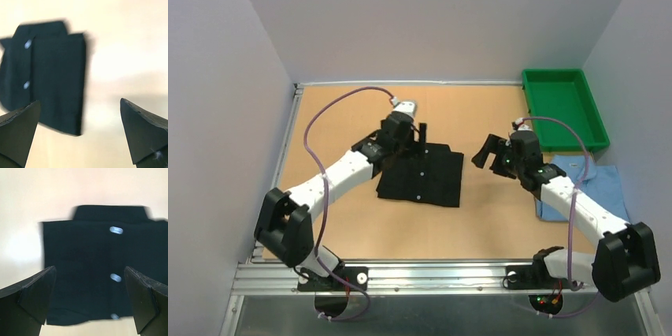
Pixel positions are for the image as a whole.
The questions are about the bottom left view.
**Which direction and how far sideways to align the fingertips with the collar at (110, 211), in mm? Roughly is fine. Count left as positive.**
-39

**For the small white buttons at (115, 230), what's the left/right correction for the gripper, in mm? Roughly is fine. Use signs: + is left.**
-49

**how much further forward from the fingertips to the small white buttons at (115, 230)
I need it in mm. Roughly is fine.**
140

**How far must you still advance to be level with the collar at (110, 211), in mm? Roughly is fine.**
179

